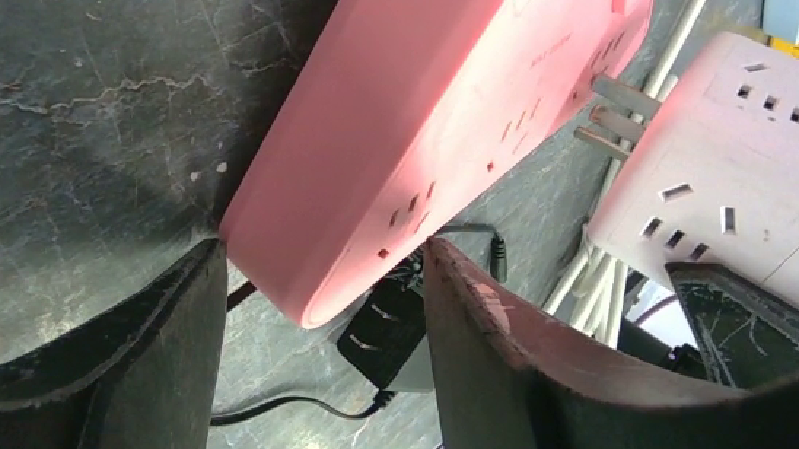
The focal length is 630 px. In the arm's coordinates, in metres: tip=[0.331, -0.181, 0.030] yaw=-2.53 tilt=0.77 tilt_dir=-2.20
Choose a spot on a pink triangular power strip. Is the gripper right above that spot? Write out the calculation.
Pink triangular power strip: at (495, 9)
Where the gripper would land: (322, 246)
Offset right in the image ≈ 0.020 m
Offset up in the image ≈ 0.060 m
Image right, in the arm's axes = (cos(yaw), sin(yaw)) = (cos(-2.53), sin(-2.53)) = (-0.819, -0.574)
Image up, in the arm's axes = (-sin(yaw), cos(yaw)) = (0.574, -0.819)
Move = offset right · image right + offset up · image up = 0.020 · (-0.819, -0.574) + 0.060 · (0.574, -0.819) = (0.018, -0.061) m
Target = tip + move = (0.331, -0.181) + (0.018, -0.061) = (0.349, -0.242) m
Distance to move = √(0.018² + (-0.061)²) = 0.064 m
Lined up (within 0.02 m)? 0.064 ≥ 0.02, so no
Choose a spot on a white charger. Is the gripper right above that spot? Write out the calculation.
White charger: at (769, 184)
Where the gripper would land: (322, 246)
Offset right in the image ≈ 0.085 m
Offset up in the image ≈ 0.010 m
Image right, in the arm's axes = (cos(yaw), sin(yaw)) = (cos(-2.53), sin(-2.53)) = (-0.819, -0.574)
Image up, in the arm's axes = (-sin(yaw), cos(yaw)) = (0.574, -0.819)
Move = offset right · image right + offset up · image up = 0.085 · (-0.819, -0.574) + 0.010 · (0.574, -0.819) = (-0.064, -0.057) m
Target = tip + move = (0.331, -0.181) + (-0.064, -0.057) = (0.267, -0.238) m
Distance to move = √((-0.064)² + (-0.057)²) = 0.086 m
Lined up (within 0.02 m)? 0.086 ≥ 0.02, so no
